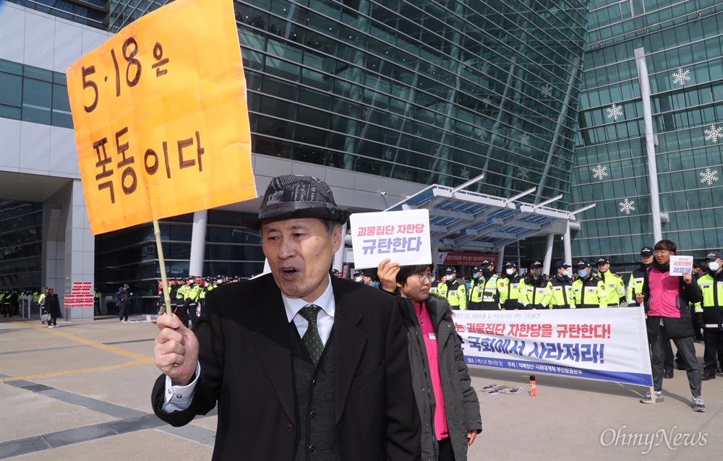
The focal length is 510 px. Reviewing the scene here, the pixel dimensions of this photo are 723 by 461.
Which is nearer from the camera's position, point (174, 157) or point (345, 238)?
point (174, 157)

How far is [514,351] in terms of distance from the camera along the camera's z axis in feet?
29.4

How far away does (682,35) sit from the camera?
146ft

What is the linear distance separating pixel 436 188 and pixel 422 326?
80.4ft

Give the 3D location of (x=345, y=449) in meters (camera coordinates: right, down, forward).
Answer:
(-0.06, 0.77, 1.79)

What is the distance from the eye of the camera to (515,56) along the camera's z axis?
37.9 meters

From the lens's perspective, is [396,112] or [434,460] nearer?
[434,460]

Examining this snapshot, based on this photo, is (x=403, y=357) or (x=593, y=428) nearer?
(x=403, y=357)

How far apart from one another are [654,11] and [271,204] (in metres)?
55.4

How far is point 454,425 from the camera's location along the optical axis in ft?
10.7

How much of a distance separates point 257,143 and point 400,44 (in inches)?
445

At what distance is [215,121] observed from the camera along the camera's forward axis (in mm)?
2025

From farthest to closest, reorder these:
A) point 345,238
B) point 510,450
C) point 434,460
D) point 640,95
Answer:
1. point 640,95
2. point 345,238
3. point 510,450
4. point 434,460

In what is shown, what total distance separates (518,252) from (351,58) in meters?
28.9

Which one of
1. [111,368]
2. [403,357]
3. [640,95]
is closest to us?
[403,357]

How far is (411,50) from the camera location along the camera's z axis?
1220 inches

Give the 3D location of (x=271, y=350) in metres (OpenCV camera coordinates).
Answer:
(-0.32, 0.43, 1.82)

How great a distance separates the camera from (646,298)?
7984 mm

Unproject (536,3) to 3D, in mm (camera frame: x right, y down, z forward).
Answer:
(13690, -17829, 39812)

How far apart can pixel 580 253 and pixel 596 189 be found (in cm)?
633

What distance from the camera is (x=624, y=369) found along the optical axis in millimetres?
7562

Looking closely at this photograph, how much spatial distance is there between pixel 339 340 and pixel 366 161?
2849cm

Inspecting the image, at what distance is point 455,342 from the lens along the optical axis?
358 centimetres
